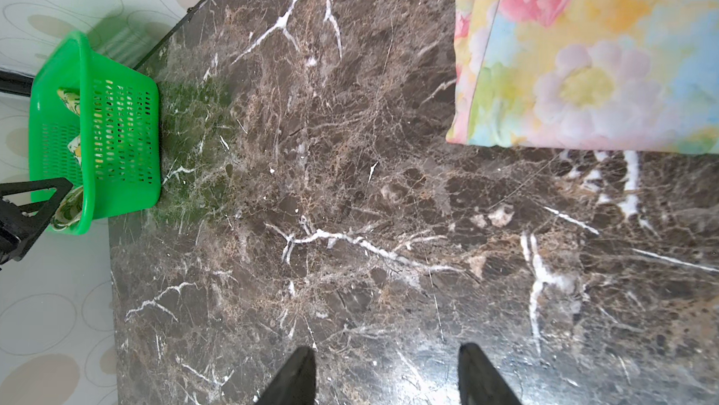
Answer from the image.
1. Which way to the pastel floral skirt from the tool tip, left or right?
right
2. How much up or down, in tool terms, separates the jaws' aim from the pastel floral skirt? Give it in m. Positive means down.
-0.087
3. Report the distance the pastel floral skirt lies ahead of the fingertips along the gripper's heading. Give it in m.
0.094
